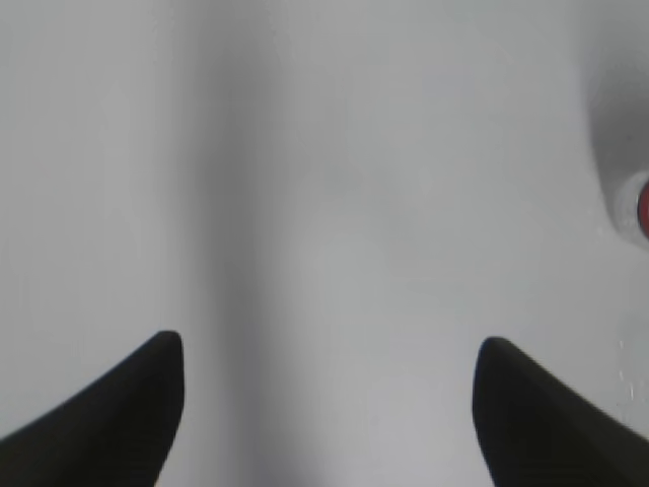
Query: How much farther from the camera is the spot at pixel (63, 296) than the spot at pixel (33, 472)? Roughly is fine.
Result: 320mm.
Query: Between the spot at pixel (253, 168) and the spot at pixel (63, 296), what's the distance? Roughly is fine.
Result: 175mm.
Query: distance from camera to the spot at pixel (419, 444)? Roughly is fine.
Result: 367mm.
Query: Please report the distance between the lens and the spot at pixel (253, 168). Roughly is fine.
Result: 386mm.
